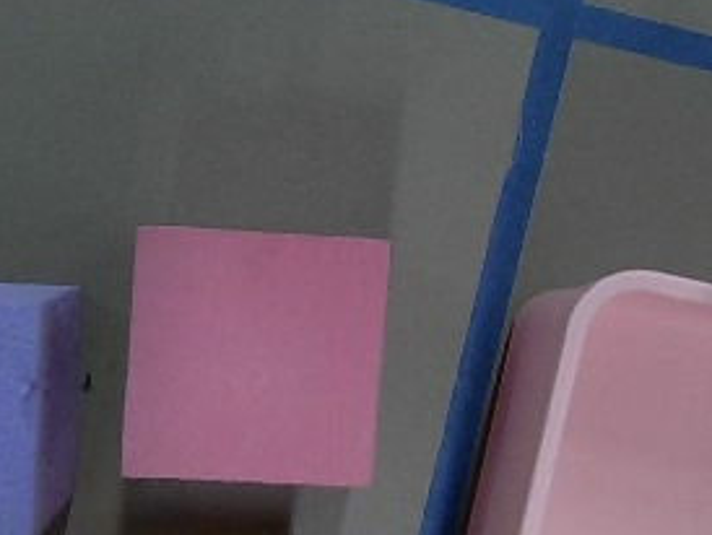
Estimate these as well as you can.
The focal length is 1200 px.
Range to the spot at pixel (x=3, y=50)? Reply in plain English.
Maybe 33.8 centimetres.
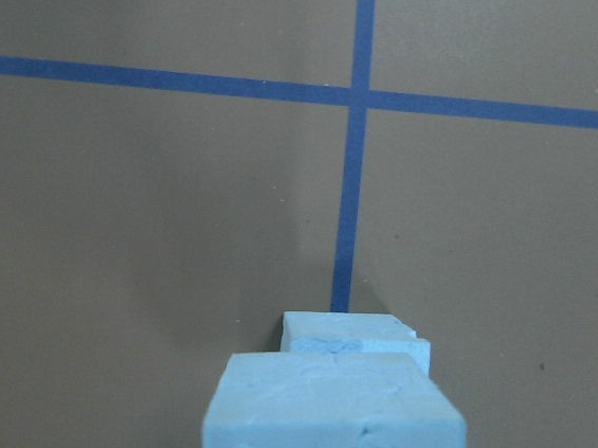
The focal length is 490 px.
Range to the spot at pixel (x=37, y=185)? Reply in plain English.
Maybe 25.8 centimetres.
